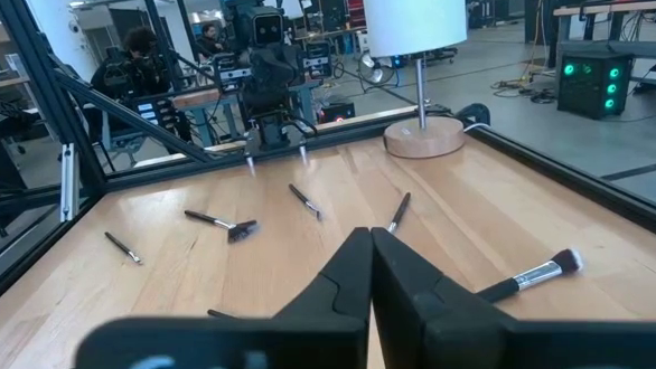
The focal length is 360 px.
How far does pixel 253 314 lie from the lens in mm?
347

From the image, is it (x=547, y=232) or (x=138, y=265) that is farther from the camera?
(x=138, y=265)

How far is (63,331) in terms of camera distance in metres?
0.369

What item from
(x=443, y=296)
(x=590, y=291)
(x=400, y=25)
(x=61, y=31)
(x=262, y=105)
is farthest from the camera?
(x=61, y=31)

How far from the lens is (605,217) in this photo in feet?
1.256

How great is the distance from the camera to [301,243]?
0.450m

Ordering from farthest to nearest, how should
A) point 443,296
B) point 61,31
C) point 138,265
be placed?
point 61,31 → point 138,265 → point 443,296

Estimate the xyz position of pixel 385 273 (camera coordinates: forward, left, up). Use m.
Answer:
(0.084, -0.013, -0.021)

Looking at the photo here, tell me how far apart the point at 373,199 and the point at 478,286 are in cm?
22.1

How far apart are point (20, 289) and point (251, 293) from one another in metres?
0.316

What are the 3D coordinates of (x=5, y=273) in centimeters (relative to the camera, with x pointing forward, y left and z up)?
(46.4, 41.4, -11.4)

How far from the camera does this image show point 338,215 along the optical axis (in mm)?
499

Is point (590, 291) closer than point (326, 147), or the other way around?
point (590, 291)

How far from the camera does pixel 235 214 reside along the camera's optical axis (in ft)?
1.822

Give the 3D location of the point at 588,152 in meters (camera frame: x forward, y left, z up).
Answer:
(2.187, -1.598, 0.196)

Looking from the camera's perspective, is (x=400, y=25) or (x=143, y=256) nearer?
(x=143, y=256)

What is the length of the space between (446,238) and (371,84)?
13.179 ft

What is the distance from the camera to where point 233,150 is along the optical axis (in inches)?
30.89

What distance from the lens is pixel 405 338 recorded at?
7.3 cm

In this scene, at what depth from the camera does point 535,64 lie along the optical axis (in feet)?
12.919

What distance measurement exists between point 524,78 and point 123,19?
11.326ft

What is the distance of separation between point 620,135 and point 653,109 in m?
0.604

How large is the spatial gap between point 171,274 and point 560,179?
1.654 ft
